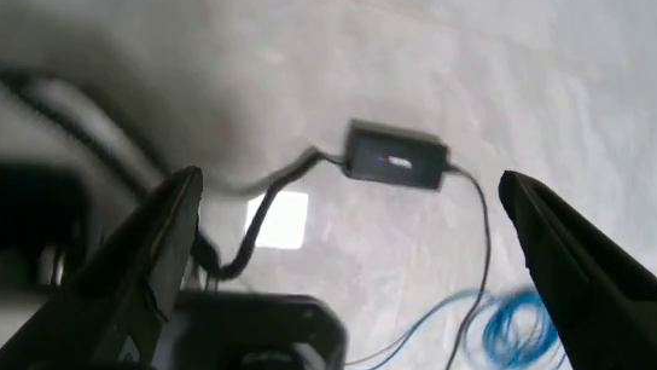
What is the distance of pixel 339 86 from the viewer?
2.461ft

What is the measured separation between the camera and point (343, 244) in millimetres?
824

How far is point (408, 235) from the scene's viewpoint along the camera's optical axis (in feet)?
2.79

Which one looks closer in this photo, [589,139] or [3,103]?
[3,103]

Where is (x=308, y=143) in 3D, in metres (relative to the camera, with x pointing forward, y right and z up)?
(0.762, -0.039, 0.080)

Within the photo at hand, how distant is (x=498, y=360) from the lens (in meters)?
0.97

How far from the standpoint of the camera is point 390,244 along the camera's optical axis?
2.780ft

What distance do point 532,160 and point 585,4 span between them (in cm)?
33.3

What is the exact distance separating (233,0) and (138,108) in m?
0.24

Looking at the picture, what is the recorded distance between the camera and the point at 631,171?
938 millimetres

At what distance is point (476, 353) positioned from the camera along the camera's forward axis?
3.135ft

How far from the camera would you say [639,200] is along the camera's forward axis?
96.5 centimetres

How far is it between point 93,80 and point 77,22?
0.09 metres

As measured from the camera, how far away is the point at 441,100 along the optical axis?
80.0 cm

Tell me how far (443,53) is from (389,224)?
14.05 inches

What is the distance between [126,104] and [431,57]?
56.6 cm

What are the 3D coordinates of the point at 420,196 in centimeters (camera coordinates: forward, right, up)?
(83.2, 19.2, -2.4)

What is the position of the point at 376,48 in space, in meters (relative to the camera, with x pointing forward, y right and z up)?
(0.749, 0.089, 0.255)

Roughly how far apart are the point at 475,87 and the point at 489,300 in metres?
0.49
